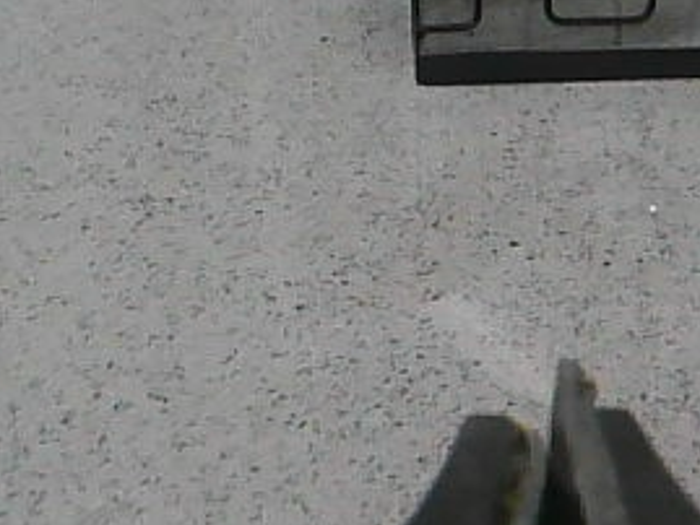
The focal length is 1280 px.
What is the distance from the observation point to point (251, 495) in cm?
34.2

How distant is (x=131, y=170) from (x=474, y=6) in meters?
0.16

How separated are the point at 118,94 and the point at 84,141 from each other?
33 mm

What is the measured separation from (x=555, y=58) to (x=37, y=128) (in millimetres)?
194

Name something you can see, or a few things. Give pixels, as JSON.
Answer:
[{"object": "black wire rack", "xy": [696, 32]}]

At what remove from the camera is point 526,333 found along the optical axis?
382 millimetres

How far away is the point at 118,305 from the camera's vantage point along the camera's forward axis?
40.6 cm

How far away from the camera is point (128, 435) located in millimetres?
362

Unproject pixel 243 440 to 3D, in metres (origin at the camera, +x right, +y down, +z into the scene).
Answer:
(-0.028, 0.048, 0.357)

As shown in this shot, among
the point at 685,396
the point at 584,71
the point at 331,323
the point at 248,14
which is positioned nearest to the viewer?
the point at 685,396

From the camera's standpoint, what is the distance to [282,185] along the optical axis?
1.483 feet

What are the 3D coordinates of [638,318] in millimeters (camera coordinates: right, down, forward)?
(88, 17, 385)

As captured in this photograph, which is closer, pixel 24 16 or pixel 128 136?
pixel 128 136

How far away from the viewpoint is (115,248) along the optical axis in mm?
430

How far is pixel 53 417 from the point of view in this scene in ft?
1.22

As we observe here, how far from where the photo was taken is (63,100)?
1.658 ft

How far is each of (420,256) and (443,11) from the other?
15.4cm

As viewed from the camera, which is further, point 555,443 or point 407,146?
point 407,146
